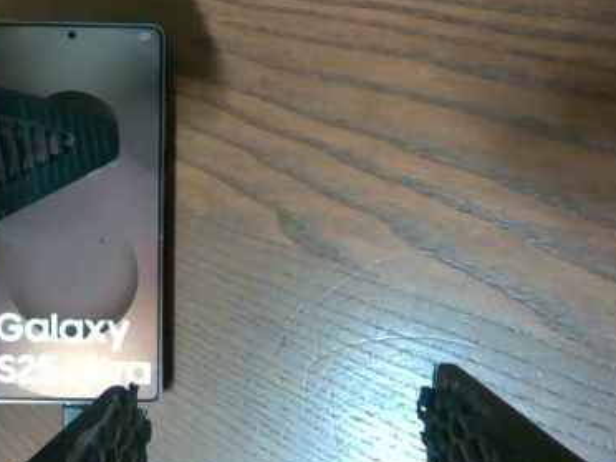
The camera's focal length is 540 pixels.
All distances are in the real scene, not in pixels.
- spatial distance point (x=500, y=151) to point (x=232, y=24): 0.113 m
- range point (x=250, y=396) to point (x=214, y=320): 0.034 m
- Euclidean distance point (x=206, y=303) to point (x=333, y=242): 0.065 m
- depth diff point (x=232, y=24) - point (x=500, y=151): 0.042 m
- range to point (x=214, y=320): 0.223 m
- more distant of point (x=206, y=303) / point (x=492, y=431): Point (x=206, y=303)
